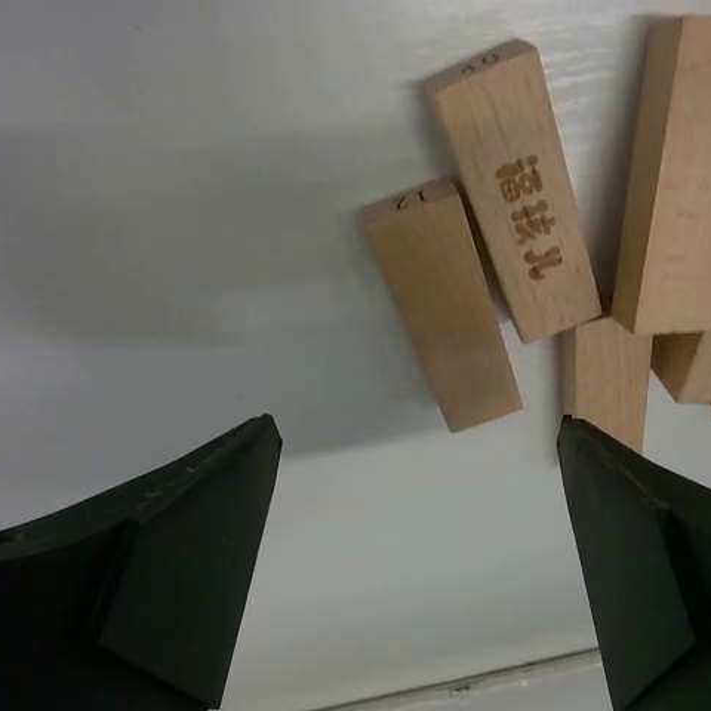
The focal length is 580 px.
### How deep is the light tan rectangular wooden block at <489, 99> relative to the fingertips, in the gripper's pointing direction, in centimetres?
Still 4.3 centimetres.

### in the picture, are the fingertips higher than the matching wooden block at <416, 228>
No.

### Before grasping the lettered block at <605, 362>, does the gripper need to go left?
No

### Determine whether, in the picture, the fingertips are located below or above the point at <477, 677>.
In the picture, the fingertips are above the point at <477, 677>.

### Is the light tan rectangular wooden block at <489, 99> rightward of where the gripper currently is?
Yes

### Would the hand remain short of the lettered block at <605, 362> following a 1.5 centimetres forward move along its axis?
Yes

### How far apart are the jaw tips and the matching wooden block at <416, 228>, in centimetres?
5.0 centimetres, roughly.

